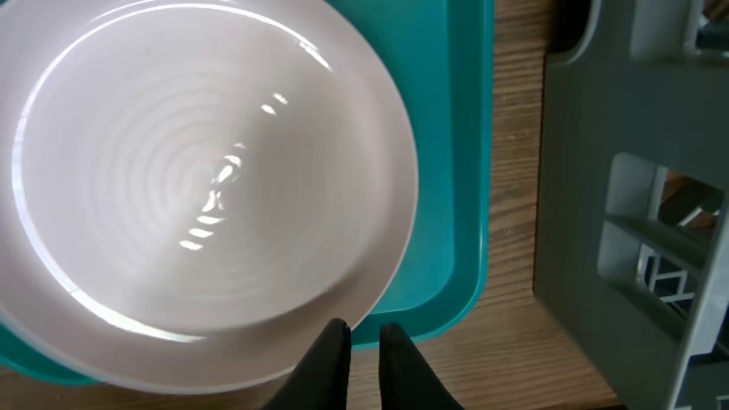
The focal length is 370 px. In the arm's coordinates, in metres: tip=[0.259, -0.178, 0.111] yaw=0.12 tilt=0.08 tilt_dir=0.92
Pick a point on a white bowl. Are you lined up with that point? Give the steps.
White bowl: at (209, 171)
Going straight down, the gripper lands at: (353, 188)
Error right in the picture ≈ -0.074 m
Error up in the picture ≈ 0.010 m
Picture right, in the arm's axes = (cos(yaw), sin(yaw)) = (cos(0.12), sin(0.12)) = (0.993, 0.120)
Picture up, in the arm's axes = (-sin(yaw), cos(yaw)) = (-0.120, 0.993)
Move = error right × picture right + error up × picture up = -0.074 × (0.993, 0.120) + 0.010 × (-0.120, 0.993) = (-0.075, 0.001) m
Goal = tip + move = (0.259, -0.178) + (-0.075, 0.001) = (0.184, -0.177) m
Length of the move = √((-0.075)² + 0.001²) = 0.075 m
Lined up (within 0.02 m)? 0.075 ≥ 0.02, so no
